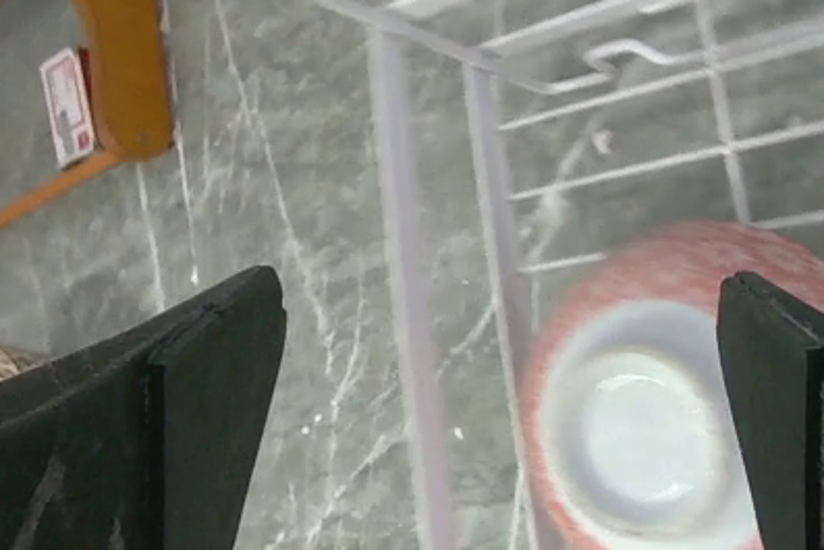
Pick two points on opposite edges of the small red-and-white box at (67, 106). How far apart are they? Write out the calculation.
Physical span ≈ 6.9 cm
Edge pixels: (61, 51), (74, 162)
Span in pixels = √((74 - 61)² + (162 - 51)²) = 112 px
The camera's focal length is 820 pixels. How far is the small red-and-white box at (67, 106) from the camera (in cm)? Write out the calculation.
Depth = focal length × physical span / span in pixels = 820 × 6.9 / 112 = 50.5 cm
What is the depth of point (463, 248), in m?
0.363
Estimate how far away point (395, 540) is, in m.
0.367
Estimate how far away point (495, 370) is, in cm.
34.8
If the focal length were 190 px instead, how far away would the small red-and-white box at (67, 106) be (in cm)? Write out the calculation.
Depth = focal length × physical span / span in pixels = 190 × 6.9 / 112 = 11.7 cm
